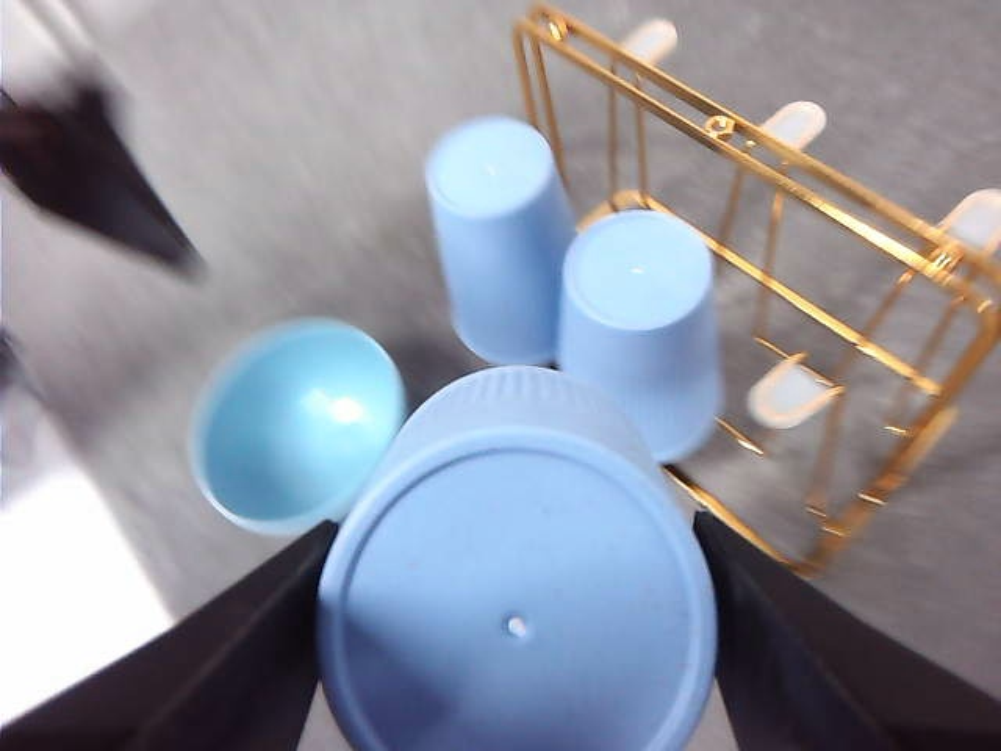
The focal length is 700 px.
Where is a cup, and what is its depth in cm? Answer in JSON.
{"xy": [502, 218], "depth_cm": 30.2}
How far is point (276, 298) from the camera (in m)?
0.508
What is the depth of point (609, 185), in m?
0.489
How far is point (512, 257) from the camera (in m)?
0.317
